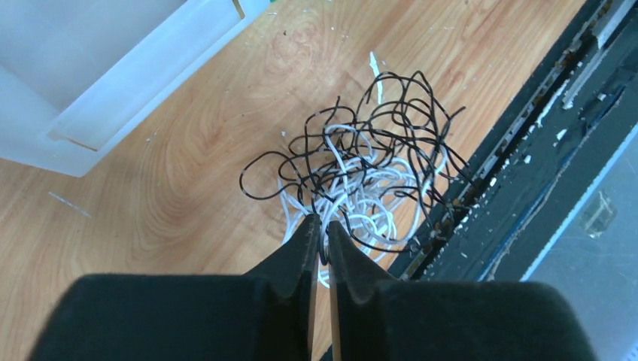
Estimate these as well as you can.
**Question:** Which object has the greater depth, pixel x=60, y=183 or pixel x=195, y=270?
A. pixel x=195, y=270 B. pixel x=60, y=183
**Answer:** A

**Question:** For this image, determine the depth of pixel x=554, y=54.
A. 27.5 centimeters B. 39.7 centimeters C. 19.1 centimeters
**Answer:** A

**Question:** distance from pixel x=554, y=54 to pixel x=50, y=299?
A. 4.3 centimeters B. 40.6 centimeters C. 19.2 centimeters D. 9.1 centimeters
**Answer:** B

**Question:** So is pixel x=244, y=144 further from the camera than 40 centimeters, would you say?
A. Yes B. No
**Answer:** B

